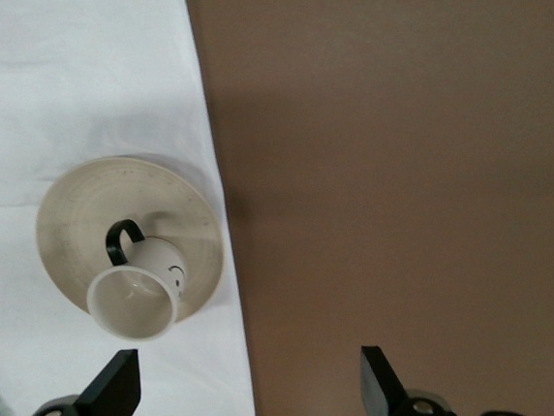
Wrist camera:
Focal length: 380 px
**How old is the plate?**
Can't tell from the photo.

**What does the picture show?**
A white mug with a dark handle rests on a beige plate on a white cloth, beside a plain brown surface, with dark gripper fingers at the bottom edge.

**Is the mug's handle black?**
Yes, it's black.

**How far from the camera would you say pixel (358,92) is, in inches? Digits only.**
16.4

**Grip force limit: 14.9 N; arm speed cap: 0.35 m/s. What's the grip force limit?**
14.9 N

